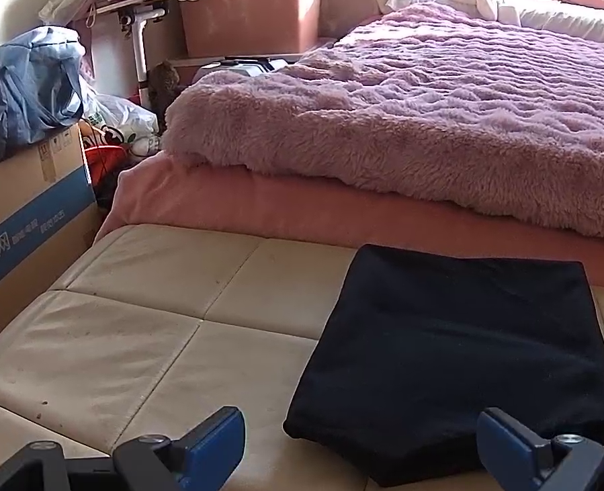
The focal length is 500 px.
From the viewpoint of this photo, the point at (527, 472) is 9.5cm away.
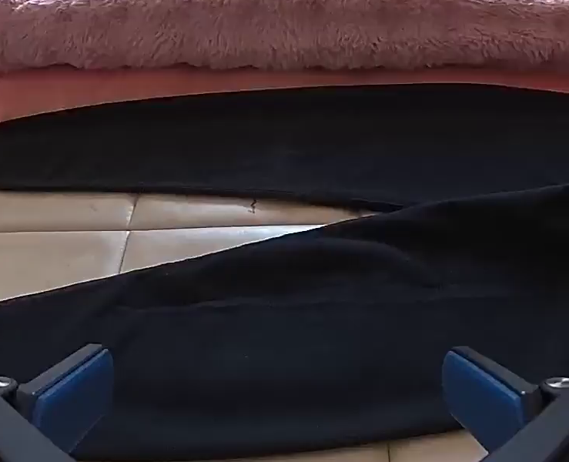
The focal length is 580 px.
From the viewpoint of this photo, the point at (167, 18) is 59.4cm away.
